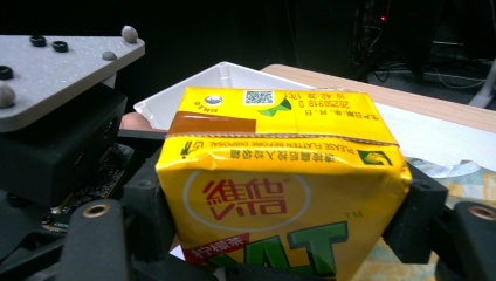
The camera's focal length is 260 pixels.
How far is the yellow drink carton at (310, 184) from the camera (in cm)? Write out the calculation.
Real size ≈ 6.5 cm
Endpoints: (157, 178), (410, 188)
Apparent size = √((410 - 157)² + (188 - 178)²) = 253 px
Depth = focal length × real size / apparent size = 260 × 6.5 / 253 = 6.7 cm
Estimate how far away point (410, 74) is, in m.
1.679
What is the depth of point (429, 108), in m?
0.421
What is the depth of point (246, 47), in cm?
158.3
